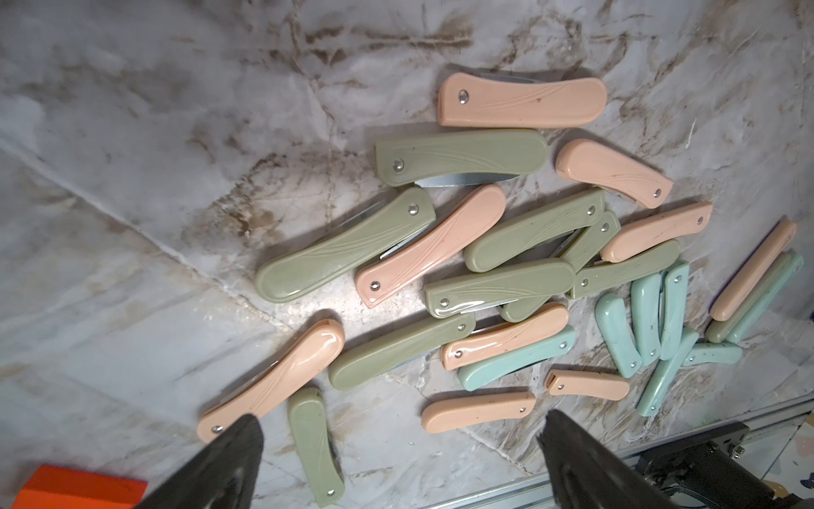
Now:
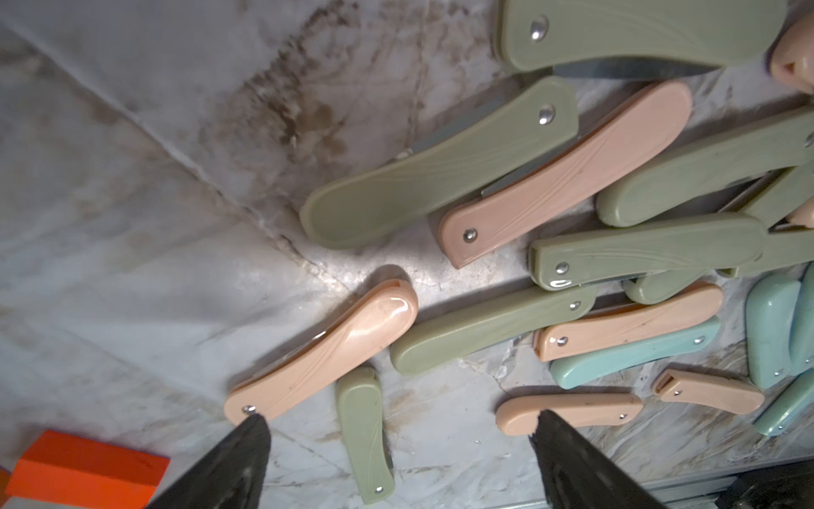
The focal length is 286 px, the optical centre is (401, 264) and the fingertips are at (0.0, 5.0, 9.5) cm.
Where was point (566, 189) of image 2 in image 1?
[435, 252]
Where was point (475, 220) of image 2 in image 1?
[377, 276]
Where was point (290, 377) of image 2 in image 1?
[250, 399]
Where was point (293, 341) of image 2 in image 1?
[252, 371]
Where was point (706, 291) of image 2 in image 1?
[555, 310]
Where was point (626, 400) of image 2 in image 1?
[522, 397]
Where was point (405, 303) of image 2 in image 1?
[333, 336]
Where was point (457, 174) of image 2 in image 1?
[362, 248]
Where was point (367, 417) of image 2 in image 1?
[313, 427]
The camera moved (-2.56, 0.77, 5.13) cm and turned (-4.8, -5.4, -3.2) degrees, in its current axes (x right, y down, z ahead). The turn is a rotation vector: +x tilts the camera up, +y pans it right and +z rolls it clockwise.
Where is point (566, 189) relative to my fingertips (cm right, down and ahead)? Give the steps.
Match in image 1: (435, 252)
Lens distortion: small
Without the rotation = (435, 252) rotated by (4.8, 5.4, 3.2) degrees = (464, 230)
Parallax in x = 464 - 566 = -102 px
Pixels from centre = 464 - 401 = 63 px
Depth = (focal length * move right - pixels from centre * move ahead) / parallax = (286 * (-2.56) - 63 * 5.13) / (-102) = (-732.16 - 323.19) / (-102) = -1055.35 / (-102) = 10.3 cm
Right of the camera = (x - centre x) * depth / focal length = (566 - 401) * 10.3 / 286 = 5.9 cm
Down from the camera = (y - centre y) * depth / focal length = (189 - 264) * 10.3 / 286 = -2.7 cm
Offset = (right, down, depth) - fingertips = (5.9, -2.7, 10.3) - (0.0, 5.0, 9.5) = (5.9, -7.7, 0.8) cm
If I closed now, would that point be between the fingertips? no
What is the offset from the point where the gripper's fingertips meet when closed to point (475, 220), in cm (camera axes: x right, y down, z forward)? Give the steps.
Match in image 1: (377, 276)
Lens distortion: small
Without the rotation = (377, 276) rotated by (4.8, 5.4, 3.2) degrees = (404, 251)
Parallax in x = 404 - 475 = -71 px
Pixels from centre = 404 - 401 = 3 px
Depth = (focal length * move right - pixels from centre * move ahead) / parallax = (286 * (-2.56) - 3 * 5.13) / (-71) = (-732.16 - 15.39) / (-71) = -747.55 / (-71) = 10.5 cm
Right of the camera = (x - centre x) * depth / focal length = (475 - 401) * 10.5 / 286 = 2.7 cm
Down from the camera = (y - centre y) * depth / focal length = (220 - 264) * 10.5 / 286 = -1.6 cm
Offset = (right, down, depth) - fingertips = (2.7, -1.6, 10.5) - (0.0, 5.0, 9.5) = (2.7, -6.6, 1.0) cm
If I closed now, would that point be between the fingertips? no
